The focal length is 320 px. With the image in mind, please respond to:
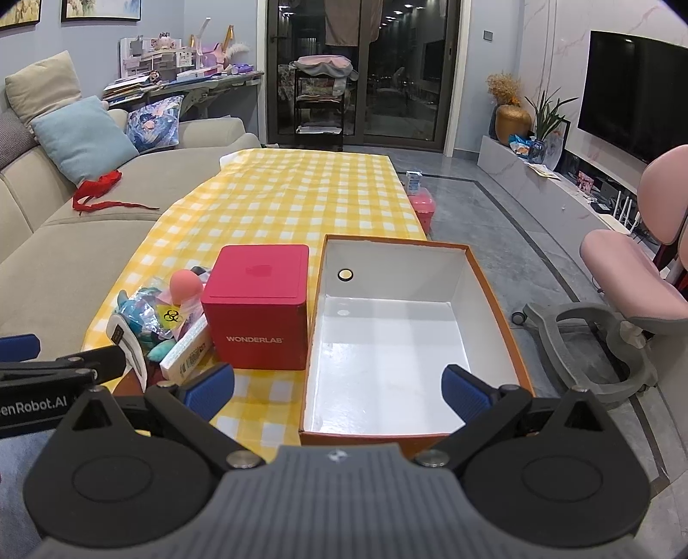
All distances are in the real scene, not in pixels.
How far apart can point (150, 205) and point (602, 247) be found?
1341 millimetres

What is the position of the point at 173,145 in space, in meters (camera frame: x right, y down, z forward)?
(-0.793, -0.687, 1.277)

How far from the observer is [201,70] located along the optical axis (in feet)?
4.398

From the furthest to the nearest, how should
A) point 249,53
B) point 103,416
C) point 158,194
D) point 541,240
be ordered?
point 249,53
point 541,240
point 158,194
point 103,416

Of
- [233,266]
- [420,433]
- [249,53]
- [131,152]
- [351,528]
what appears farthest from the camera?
[249,53]

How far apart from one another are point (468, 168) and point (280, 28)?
2.070 m

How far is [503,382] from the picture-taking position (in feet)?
1.020

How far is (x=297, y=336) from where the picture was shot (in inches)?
14.32

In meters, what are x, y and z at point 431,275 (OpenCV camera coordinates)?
(0.142, -0.021, 0.483)

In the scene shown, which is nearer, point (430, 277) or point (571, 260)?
point (430, 277)

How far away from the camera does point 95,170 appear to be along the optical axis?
925 millimetres

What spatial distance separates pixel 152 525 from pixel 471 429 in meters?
0.065

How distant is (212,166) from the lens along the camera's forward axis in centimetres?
108.1

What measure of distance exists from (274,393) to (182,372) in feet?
0.383

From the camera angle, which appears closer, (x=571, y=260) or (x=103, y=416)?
(x=103, y=416)

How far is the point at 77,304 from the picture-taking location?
47.3 cm

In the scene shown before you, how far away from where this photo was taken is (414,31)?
217.2cm

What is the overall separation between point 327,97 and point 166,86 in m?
1.379

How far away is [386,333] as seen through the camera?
463 millimetres

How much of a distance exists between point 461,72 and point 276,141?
1797 mm

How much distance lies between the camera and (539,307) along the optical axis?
99.0 centimetres

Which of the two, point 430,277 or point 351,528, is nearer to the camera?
point 351,528

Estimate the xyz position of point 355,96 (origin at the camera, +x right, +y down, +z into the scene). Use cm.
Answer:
(14.1, -171.1, 249.0)
